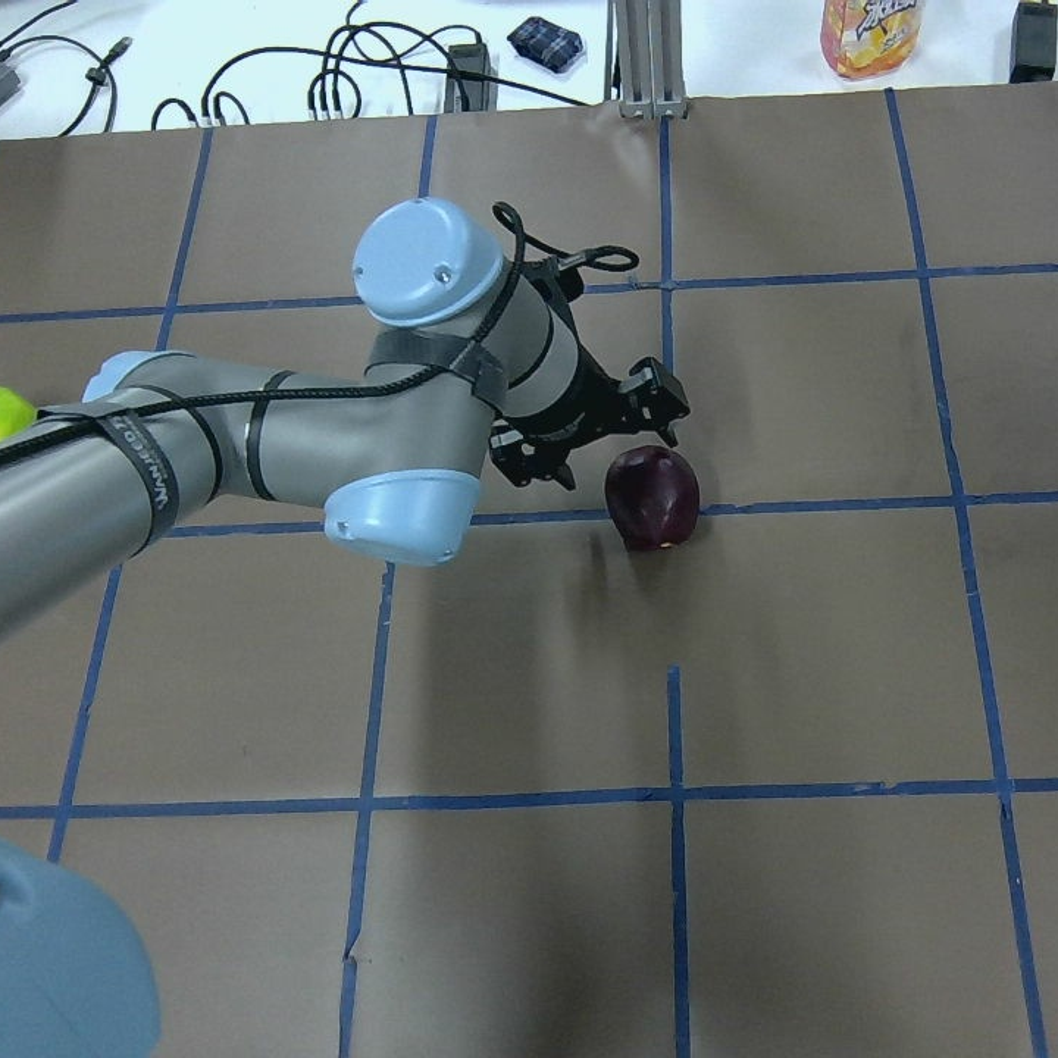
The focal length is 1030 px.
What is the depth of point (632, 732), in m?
0.804
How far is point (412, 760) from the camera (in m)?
0.804
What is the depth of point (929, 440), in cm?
90.0
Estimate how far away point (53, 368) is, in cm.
98.6
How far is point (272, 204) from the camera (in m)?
1.050
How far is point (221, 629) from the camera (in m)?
0.863
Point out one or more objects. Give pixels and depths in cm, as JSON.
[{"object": "aluminium frame post", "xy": [651, 81], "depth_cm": 102.6}, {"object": "dark blue checkered pouch", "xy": [541, 41], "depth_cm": 121.1}, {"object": "orange drink bottle", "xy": [857, 38], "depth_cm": 114.8}]
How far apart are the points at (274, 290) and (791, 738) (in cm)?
65.4
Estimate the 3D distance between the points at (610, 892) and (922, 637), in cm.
31.5
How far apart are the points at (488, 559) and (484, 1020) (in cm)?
35.4
